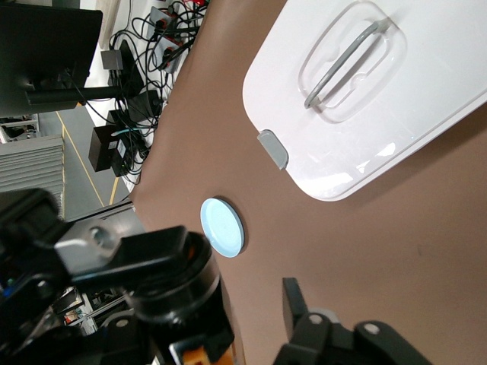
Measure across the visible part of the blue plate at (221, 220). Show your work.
True size ≈ 18.0 cm
Edges: (206, 200), (238, 253)
Size in pixels = √((238 - 206)² + (253 - 200)²) = 62 px
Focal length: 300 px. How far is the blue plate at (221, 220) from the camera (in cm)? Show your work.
Distance from the camera = focal length × true size / size in pixels = 300 × 18.0 / 62 = 87.1 cm
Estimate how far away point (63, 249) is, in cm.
14.0
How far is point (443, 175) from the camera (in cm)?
43.0
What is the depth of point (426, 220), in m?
0.47
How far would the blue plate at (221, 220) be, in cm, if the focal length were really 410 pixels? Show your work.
Distance from the camera = focal length × true size / size in pixels = 410 × 18.0 / 62 = 119.0 cm
